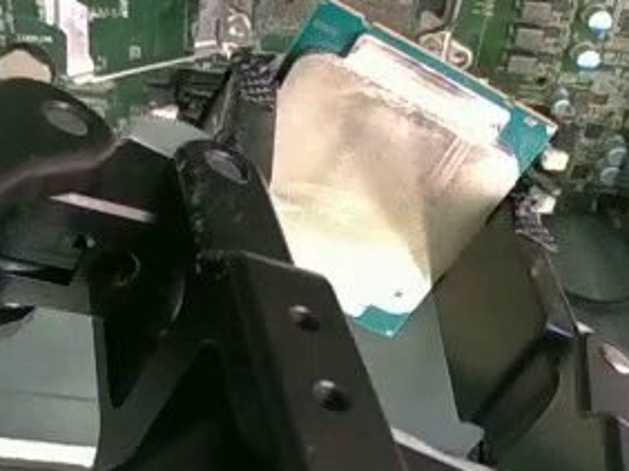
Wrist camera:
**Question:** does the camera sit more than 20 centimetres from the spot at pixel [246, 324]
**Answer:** no

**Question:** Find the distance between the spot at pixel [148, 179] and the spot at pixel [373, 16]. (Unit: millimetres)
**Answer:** Close to 217 millimetres.

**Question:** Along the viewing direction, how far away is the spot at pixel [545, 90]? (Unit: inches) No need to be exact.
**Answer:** 13 inches from the camera.

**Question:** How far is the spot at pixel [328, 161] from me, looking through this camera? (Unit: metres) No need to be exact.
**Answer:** That's 0.14 metres.

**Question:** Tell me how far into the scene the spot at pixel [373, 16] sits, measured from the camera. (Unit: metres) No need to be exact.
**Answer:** Roughly 0.31 metres.

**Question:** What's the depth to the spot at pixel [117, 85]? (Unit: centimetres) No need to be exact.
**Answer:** Estimated at 34 centimetres.

